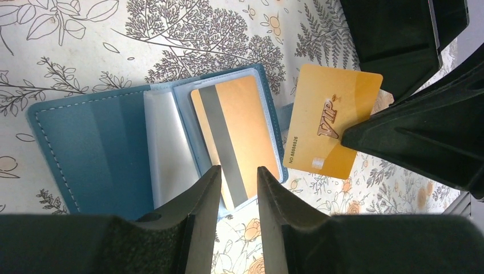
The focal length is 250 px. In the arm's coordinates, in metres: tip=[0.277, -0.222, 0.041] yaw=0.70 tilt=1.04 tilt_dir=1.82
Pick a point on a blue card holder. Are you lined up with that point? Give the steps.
Blue card holder: pixel (88, 127)
Spot straight below the gripper: (211, 166)
Error right in the image ≈ -0.077 m
Error up in the image ≈ 0.025 m
Image right, in the arm's axes = (cos(yaw), sin(yaw)) = (cos(0.70), sin(0.70)) = (0.765, 0.644)
Image up, in the arm's axes = (-sin(yaw), cos(yaw)) = (-0.644, 0.765)
Move = error right · image right + error up · image up = -0.077 · (0.765, 0.644) + 0.025 · (-0.644, 0.765) = (-0.075, -0.030) m
Goal = tip + move = (0.277, -0.222) + (-0.075, -0.030) = (0.202, -0.252) m
Distance to move = √((-0.075)² + (-0.030)²) = 0.081 m
Lined up (within 0.02 m)? 0.081 ≥ 0.02, so no
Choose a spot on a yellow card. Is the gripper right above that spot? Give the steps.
Yellow card: pixel (337, 92)
Spot straight below the gripper: (211, 166)
Error right in the image ≈ 0.064 m
Error up in the image ≈ 0.052 m
Image right, in the arm's axes = (cos(yaw), sin(yaw)) = (cos(0.70), sin(0.70)) = (0.765, 0.644)
Image up, in the arm's axes = (-sin(yaw), cos(yaw)) = (-0.644, 0.765)
Move = error right · image right + error up · image up = 0.064 · (0.765, 0.644) + 0.052 · (-0.644, 0.765) = (0.015, 0.081) m
Goal = tip + move = (0.277, -0.222) + (0.015, 0.081) = (0.292, -0.141) m
Distance to move = √(0.015² + 0.081²) = 0.082 m
Lined up (within 0.02 m)? 0.082 ≥ 0.02, so no
